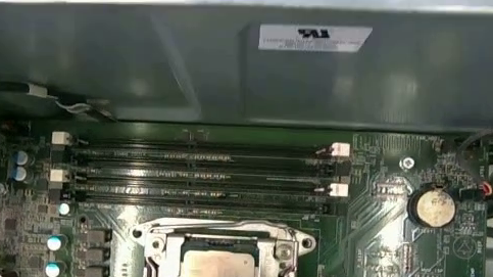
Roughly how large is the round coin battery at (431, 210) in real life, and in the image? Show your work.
Physical span ≈ 2.3 cm
Endpoints: (431, 184), (431, 228)
Span in pixels = 228 - 184 = 44 px
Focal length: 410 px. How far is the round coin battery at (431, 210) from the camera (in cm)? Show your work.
Distance from the camera = focal length * physical span / span in pixels = 410 * 2.3 / 44 = 21.4 cm
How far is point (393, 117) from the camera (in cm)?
19.7
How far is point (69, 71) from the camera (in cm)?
16.1
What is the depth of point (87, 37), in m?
0.125
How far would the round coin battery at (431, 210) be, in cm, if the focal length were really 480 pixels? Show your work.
Distance from the camera = focal length * physical span / span in pixels = 480 * 2.3 / 44 = 25.1 cm
